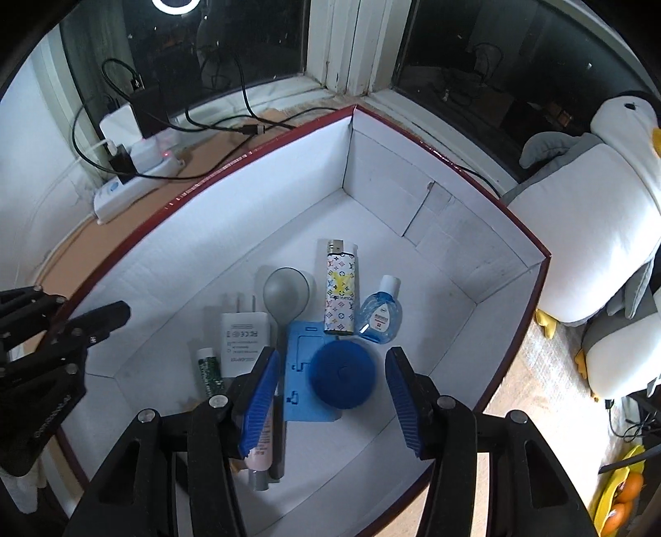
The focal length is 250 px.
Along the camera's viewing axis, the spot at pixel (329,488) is 14.5 cm out.
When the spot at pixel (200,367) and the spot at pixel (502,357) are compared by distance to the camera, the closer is the spot at pixel (502,357).
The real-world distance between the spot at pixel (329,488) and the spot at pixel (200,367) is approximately 13.3 cm.
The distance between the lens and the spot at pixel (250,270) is 21.4 cm.
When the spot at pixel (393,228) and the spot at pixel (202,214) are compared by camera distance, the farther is the spot at pixel (393,228).
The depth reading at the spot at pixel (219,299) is 20.2 cm.
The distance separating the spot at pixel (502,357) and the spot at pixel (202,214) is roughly 19.2 cm.
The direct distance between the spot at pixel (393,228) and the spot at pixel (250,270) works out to 14.2 cm.
